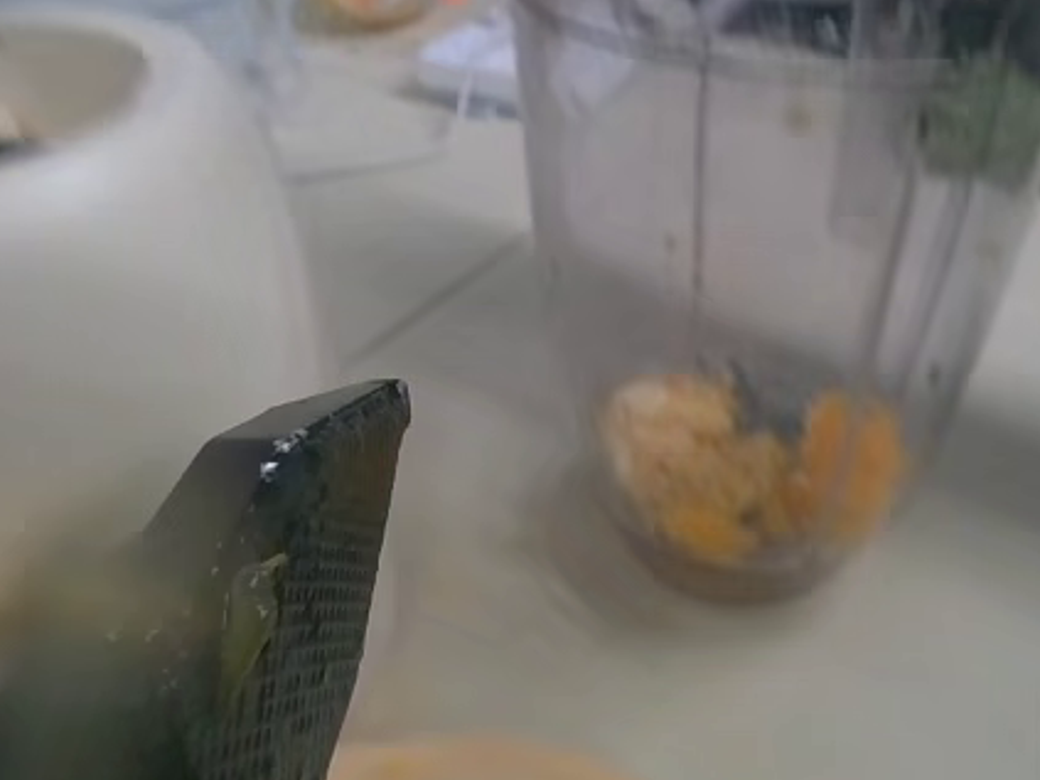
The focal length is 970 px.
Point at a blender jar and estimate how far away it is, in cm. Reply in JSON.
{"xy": [797, 52], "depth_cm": 16.1}
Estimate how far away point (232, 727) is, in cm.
6.1
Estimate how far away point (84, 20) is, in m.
0.214
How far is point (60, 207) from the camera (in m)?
0.150
